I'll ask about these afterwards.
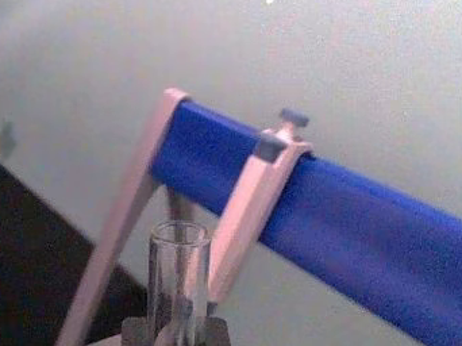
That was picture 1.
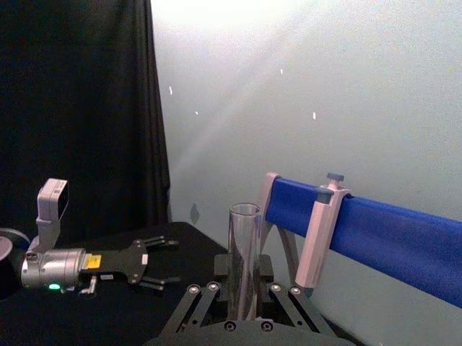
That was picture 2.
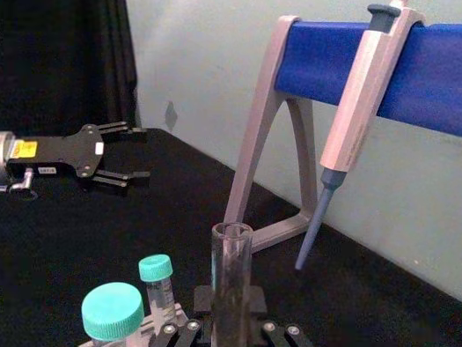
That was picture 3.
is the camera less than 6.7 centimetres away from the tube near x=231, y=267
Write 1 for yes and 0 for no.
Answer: 0
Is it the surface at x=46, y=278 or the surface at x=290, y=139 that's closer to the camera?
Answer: The surface at x=46, y=278
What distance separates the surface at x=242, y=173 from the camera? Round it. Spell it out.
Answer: Forty centimetres
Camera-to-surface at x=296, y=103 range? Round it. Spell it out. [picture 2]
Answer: Fifty-two centimetres
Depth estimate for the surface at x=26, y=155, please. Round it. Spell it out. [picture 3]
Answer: Thirty-six centimetres
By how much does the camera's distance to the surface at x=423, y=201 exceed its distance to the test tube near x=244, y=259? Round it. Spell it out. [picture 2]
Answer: Twenty-two centimetres
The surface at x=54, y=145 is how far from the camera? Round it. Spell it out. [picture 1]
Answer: Seventy-eight centimetres
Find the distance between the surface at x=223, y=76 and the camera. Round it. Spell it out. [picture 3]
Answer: Sixty-five centimetres
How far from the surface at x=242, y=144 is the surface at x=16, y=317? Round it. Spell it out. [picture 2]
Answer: Fifty-seven centimetres
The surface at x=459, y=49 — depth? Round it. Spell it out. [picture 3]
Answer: Twenty-three centimetres
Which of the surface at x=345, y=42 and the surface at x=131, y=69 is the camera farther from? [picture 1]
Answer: The surface at x=131, y=69
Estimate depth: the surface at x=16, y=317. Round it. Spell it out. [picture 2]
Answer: Fifty-three centimetres
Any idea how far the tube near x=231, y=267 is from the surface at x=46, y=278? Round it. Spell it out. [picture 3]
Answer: Thirty-four centimetres
